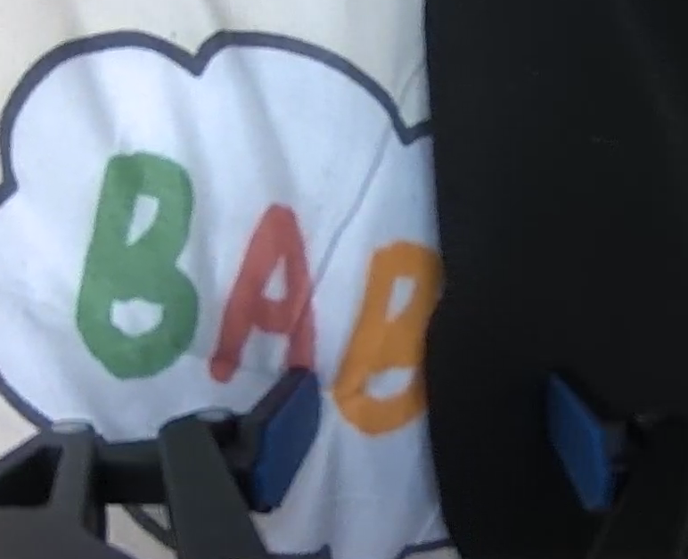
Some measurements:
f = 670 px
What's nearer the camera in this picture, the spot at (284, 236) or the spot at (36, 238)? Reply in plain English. Of the spot at (36, 238) and the spot at (284, 236), the one nearer the lens is the spot at (36, 238).
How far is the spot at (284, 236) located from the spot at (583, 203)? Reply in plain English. Measured point to point, the spot at (284, 236) and the spot at (583, 203) are 9.3 centimeters apart.
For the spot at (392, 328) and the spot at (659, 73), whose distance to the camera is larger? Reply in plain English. Seen from the camera, of the spot at (392, 328) and the spot at (659, 73) the further one is the spot at (659, 73).
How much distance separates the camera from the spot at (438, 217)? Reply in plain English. Looking through the camera, the spot at (438, 217) is about 17.7 centimeters away.
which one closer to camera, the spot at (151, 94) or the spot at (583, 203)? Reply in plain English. In this photo, of the spot at (151, 94) and the spot at (583, 203), the one closer to the camera is the spot at (151, 94).
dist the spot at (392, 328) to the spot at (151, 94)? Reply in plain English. The direct distance between the spot at (392, 328) and the spot at (151, 94) works out to 8.4 centimeters.
